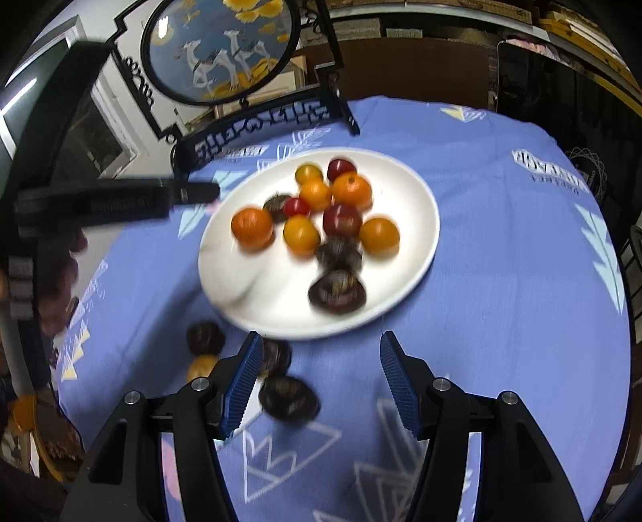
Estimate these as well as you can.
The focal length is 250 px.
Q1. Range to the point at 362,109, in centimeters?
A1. Around 45.3 centimeters.

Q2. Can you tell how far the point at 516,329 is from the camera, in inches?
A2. It's roughly 6.3 inches from the lens.

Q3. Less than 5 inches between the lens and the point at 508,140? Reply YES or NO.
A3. NO.

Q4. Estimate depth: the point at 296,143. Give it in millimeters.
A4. Approximately 419 millimeters.

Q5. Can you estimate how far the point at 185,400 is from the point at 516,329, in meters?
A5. About 0.231 meters apart.

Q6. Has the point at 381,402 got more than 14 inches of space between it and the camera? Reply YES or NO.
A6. NO.

